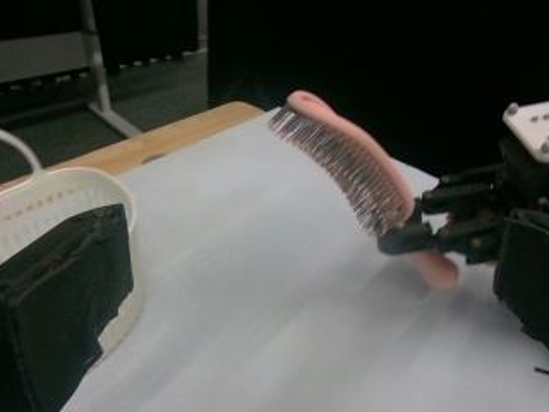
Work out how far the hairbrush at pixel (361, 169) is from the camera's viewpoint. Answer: I'd estimate 23.5 cm.
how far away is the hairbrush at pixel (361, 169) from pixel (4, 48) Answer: ~172.7 cm
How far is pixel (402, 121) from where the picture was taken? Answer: Looks like 115.1 cm.
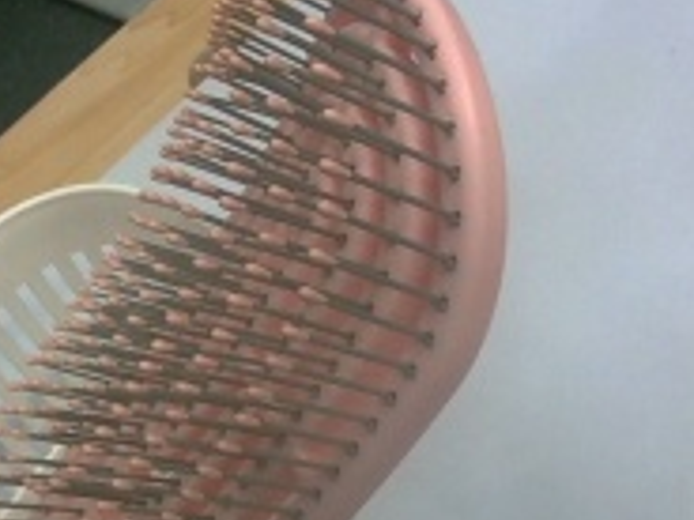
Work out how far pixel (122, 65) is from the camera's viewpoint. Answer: I'd estimate 42.5 cm.
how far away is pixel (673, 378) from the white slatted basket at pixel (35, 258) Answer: ~18.0 cm
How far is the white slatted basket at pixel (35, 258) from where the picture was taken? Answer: Looks like 19.2 cm.
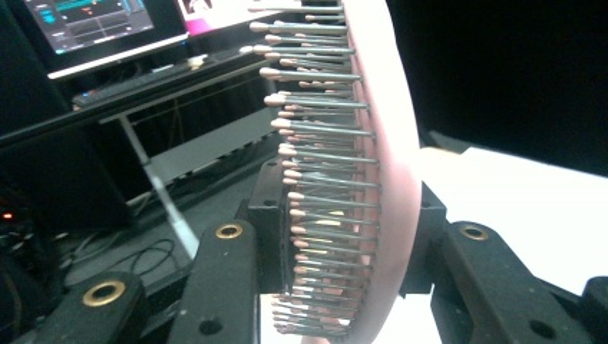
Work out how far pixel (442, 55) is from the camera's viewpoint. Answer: I'd estimate 96.1 cm.
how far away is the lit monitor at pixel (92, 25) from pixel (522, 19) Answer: ~144.5 cm
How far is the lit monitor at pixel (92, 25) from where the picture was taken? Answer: Looks like 121.2 cm.
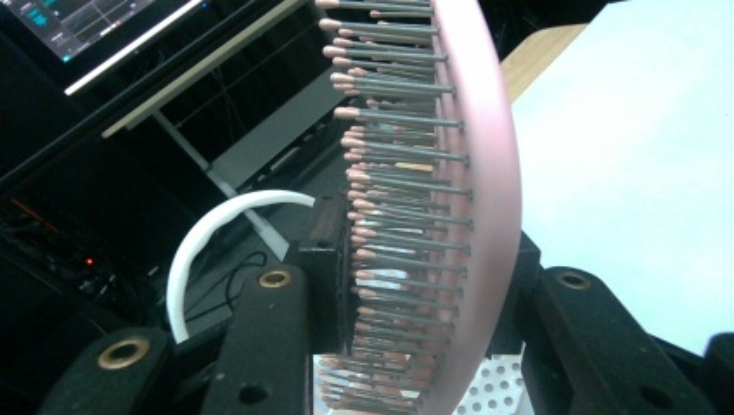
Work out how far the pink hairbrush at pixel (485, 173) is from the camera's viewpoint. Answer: I'd estimate 6.3 cm.
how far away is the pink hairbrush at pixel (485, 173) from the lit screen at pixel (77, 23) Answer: ~154.3 cm
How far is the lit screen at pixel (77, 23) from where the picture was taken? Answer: Looks like 116.1 cm.
